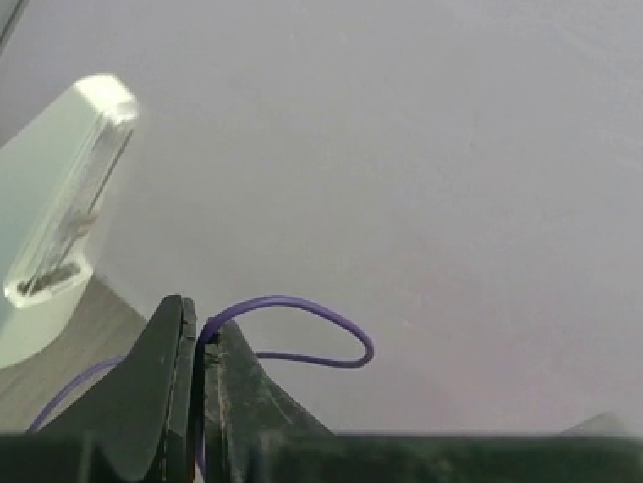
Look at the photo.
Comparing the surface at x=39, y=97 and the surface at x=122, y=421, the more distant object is the surface at x=39, y=97.
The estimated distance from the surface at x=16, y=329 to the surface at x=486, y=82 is 357 millimeters.
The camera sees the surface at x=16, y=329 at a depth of 450 millimeters.
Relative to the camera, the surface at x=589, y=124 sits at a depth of 520 millimeters.
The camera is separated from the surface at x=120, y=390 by 94 millimeters.
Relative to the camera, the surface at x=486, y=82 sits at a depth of 522 millimeters.
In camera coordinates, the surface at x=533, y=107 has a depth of 523 millimeters.
